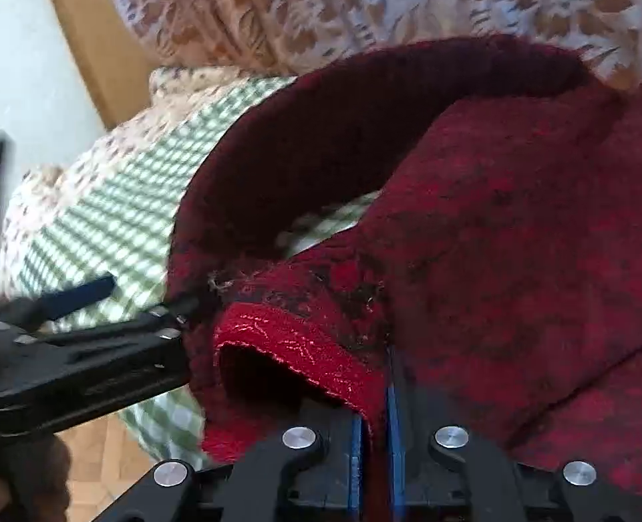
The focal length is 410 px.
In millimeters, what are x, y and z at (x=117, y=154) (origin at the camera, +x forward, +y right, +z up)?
(775, -435, 219)

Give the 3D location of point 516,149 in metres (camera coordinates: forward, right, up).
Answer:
(0.315, 0.166, 0.096)

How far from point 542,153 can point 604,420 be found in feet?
0.80

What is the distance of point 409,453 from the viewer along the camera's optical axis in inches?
3.11

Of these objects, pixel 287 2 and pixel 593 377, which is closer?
pixel 593 377

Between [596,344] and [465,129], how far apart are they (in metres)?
0.24

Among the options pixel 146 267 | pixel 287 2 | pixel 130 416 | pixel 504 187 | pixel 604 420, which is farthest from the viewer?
pixel 287 2

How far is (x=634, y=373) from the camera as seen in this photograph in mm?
162

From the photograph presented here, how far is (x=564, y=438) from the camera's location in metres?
0.15

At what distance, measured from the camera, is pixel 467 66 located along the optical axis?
0.38m

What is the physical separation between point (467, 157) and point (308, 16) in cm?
51.1

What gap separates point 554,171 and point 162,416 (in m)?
0.34

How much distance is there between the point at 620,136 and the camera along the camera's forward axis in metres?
0.33

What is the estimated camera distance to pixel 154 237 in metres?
0.47

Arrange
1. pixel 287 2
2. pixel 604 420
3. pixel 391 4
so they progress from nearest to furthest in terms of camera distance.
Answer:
pixel 604 420, pixel 391 4, pixel 287 2

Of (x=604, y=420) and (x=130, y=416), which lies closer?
(x=604, y=420)

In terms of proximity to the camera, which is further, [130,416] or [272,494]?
[130,416]

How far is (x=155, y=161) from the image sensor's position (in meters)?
0.65

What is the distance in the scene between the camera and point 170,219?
1.602 feet

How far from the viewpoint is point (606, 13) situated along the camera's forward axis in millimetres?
378

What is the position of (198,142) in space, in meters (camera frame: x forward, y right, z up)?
(0.643, -0.206, 0.194)

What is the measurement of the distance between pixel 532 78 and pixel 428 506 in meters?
0.48

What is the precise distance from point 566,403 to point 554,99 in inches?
14.26
